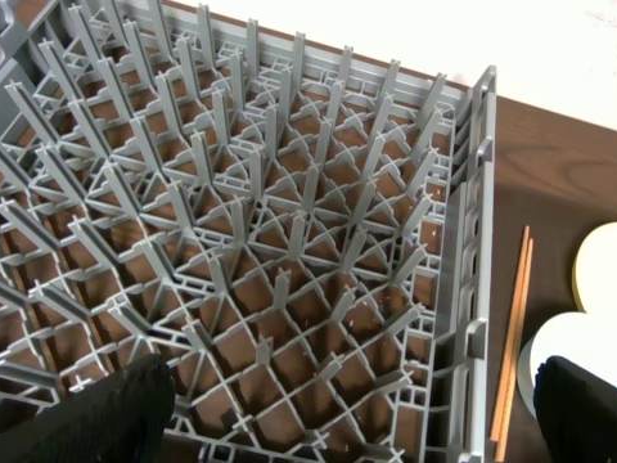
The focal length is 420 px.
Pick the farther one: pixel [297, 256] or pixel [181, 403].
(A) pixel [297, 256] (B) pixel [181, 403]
A
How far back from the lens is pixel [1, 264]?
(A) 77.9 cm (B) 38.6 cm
B
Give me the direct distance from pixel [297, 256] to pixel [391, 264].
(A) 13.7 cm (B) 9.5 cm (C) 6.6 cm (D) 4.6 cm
B
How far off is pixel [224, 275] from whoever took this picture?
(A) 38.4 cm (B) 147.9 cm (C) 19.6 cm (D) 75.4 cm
A
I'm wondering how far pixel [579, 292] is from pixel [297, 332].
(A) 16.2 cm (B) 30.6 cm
B
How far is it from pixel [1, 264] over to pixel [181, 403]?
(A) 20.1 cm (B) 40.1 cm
A
